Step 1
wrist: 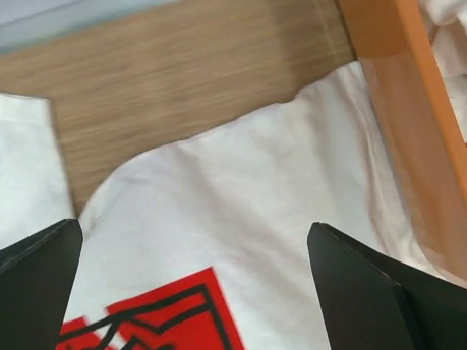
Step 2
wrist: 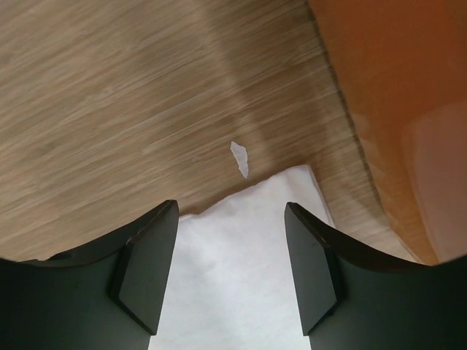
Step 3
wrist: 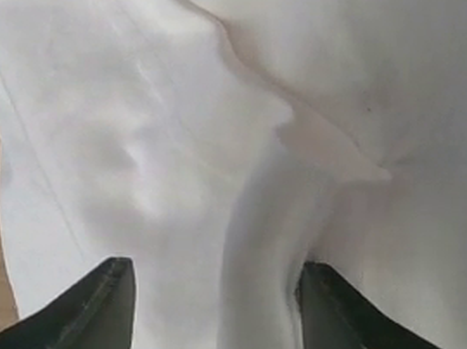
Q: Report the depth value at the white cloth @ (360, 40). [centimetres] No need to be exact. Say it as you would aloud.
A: Fifteen centimetres
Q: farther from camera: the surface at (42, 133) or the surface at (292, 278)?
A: The surface at (42, 133)
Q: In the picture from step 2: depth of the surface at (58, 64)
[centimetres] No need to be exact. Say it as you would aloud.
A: Twenty-one centimetres
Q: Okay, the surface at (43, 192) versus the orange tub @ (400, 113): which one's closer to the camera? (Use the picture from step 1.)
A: The orange tub @ (400, 113)
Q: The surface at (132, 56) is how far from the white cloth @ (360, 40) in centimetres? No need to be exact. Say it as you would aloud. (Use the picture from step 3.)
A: Seven centimetres
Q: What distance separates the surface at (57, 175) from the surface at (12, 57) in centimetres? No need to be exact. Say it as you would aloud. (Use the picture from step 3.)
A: Four centimetres
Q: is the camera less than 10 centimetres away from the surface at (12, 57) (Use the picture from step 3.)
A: No
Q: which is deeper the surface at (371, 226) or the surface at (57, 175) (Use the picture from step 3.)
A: The surface at (57, 175)
